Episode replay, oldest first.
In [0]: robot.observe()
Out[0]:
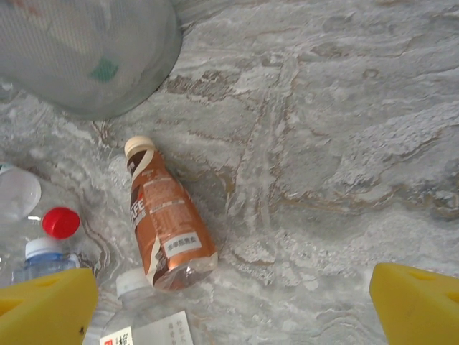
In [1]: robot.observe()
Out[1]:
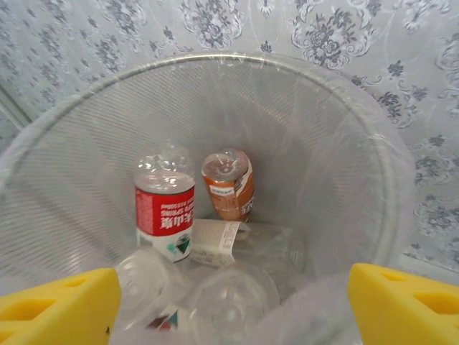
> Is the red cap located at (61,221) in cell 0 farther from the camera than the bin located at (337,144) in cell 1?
Yes
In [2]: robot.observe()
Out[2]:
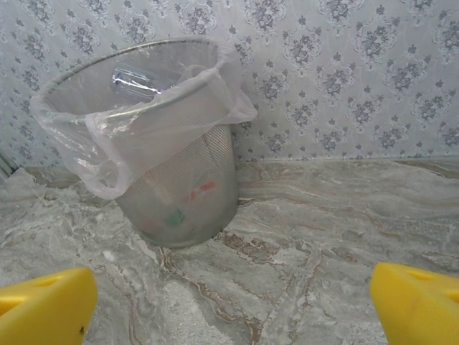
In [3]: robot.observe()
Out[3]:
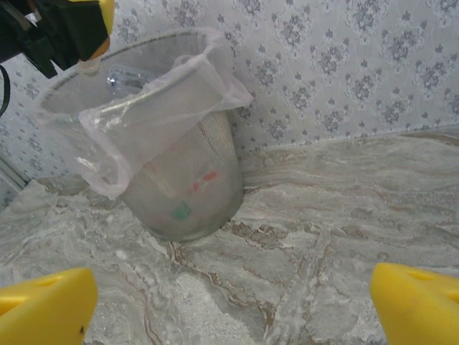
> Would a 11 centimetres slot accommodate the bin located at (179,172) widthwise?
No
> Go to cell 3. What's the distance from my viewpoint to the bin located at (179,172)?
40 centimetres
